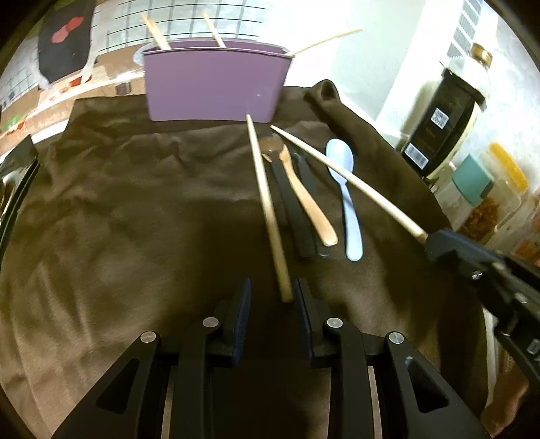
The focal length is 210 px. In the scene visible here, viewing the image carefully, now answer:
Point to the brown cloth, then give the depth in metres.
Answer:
(135, 202), 0.146 metres

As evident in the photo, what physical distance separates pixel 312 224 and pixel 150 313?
13.7cm

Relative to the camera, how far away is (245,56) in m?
0.172

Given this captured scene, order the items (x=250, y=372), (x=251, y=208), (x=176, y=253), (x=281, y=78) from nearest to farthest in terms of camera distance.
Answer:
(x=250, y=372), (x=176, y=253), (x=251, y=208), (x=281, y=78)

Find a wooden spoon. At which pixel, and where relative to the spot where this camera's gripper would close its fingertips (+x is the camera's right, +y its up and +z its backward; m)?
(307,202), offset (0.032, 0.056, -0.044)

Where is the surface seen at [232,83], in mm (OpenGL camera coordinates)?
(-46, 173, -202)

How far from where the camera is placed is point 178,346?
0.067 m

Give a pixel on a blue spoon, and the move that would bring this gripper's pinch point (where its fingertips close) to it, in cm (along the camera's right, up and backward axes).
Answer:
(353, 229), offset (7.1, 3.3, -3.9)

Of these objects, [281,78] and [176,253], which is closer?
[176,253]

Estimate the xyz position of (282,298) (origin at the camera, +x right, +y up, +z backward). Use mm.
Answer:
(7, -46, -128)

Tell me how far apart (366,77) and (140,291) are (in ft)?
1.248

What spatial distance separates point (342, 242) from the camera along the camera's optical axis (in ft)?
0.541

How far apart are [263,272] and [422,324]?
5.77 inches

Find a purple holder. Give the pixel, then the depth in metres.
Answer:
[216,84], 0.199 metres

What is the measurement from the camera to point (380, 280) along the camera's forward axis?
15.1cm

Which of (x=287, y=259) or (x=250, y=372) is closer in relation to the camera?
(x=250, y=372)

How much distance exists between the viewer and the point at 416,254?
172 millimetres

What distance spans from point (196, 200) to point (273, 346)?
123mm

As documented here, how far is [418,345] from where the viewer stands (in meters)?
0.117

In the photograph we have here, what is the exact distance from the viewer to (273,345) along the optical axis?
11.0 cm

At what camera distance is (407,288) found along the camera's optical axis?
0.150m
